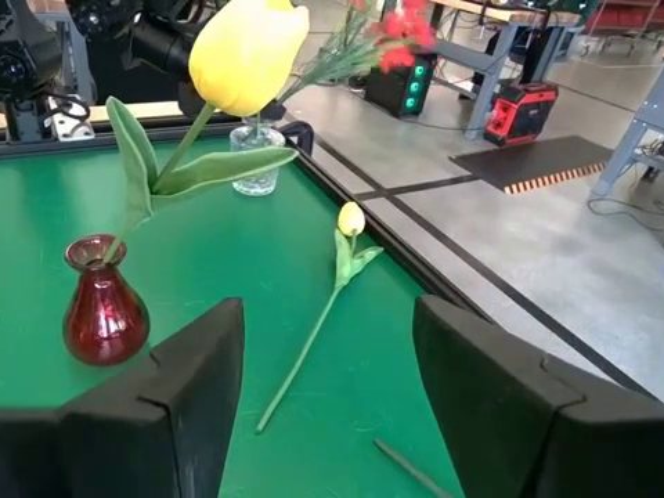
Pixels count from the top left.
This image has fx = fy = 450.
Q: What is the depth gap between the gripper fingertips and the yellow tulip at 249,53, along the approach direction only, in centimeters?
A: Approximately 7 centimeters.
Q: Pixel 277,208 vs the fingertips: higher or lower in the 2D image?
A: Pixel 277,208 is higher in the 2D image.
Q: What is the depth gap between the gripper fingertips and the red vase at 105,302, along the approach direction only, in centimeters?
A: Approximately 21 centimeters.
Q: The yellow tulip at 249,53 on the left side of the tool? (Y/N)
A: Y
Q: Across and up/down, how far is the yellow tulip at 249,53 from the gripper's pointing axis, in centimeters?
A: You'd move 2 centimeters to the left and 6 centimeters up.
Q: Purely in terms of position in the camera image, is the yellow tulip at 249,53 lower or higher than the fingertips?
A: In the camera image, the yellow tulip at 249,53 appears higher than the fingertips.
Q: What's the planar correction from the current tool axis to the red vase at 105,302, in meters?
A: To center the red vase at 105,302 on the tool axis, the gripper moves 0.14 meters to the left and 0.10 meters down.
